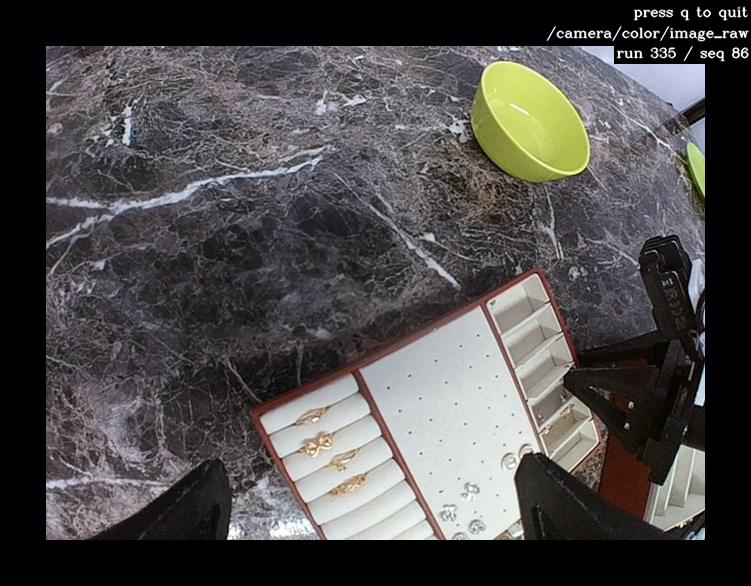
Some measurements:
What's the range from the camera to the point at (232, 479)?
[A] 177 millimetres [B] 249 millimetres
A
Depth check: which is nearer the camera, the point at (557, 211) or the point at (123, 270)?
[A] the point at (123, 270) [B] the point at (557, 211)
A
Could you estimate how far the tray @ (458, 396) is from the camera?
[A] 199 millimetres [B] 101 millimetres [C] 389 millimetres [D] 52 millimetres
A
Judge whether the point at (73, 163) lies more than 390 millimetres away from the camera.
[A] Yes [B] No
B
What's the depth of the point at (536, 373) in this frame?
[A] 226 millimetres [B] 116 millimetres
A
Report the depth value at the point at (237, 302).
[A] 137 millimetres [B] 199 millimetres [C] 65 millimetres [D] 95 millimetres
B
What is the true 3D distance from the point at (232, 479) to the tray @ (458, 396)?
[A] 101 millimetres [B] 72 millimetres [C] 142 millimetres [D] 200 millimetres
C
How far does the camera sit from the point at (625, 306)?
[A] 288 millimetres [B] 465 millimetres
A
